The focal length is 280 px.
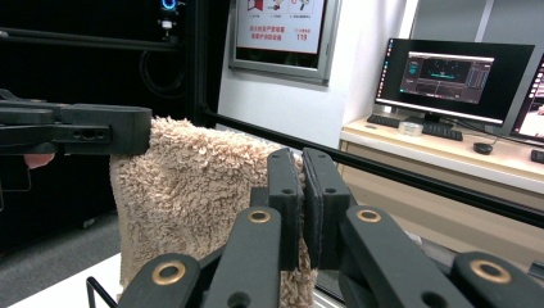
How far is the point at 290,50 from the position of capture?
4.470 ft

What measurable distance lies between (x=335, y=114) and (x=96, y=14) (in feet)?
3.591

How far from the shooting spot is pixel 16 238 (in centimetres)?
128.5

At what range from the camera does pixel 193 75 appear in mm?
1369

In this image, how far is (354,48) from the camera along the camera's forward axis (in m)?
1.194

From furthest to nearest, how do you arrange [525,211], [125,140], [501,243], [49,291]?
[501,243]
[525,211]
[49,291]
[125,140]

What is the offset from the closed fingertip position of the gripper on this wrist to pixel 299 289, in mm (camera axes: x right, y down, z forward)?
(0, 38, -21)

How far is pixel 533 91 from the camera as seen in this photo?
1172 millimetres

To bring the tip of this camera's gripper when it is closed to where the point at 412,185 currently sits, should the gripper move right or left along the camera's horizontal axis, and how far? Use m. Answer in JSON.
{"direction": "right", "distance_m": 0.444}

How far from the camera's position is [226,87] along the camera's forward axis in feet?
5.492

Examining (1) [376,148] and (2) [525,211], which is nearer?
(2) [525,211]

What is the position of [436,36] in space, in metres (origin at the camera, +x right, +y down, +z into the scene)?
(0.928, -0.658, 1.553)

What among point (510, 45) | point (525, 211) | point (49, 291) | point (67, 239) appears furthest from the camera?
point (67, 239)

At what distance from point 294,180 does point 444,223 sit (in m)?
1.350

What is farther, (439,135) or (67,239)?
(67,239)

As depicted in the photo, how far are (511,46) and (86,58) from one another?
5.960ft

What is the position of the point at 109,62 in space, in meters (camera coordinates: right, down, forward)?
(-0.716, -0.405, 1.225)

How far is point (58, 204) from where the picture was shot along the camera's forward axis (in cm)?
138.8

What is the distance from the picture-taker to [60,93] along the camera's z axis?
43.85 inches

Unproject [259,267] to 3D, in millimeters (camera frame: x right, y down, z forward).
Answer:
(-2, 21, 51)

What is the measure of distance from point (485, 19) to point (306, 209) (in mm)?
1844

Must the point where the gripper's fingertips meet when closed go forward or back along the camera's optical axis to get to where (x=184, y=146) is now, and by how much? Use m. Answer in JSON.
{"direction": "forward", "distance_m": 0.043}

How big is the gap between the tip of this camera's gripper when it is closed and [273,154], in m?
0.010

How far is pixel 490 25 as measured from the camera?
140.6cm

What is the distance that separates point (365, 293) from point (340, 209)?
22mm

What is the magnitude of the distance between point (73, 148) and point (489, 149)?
135.1 cm

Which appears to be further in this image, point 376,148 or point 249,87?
point 249,87
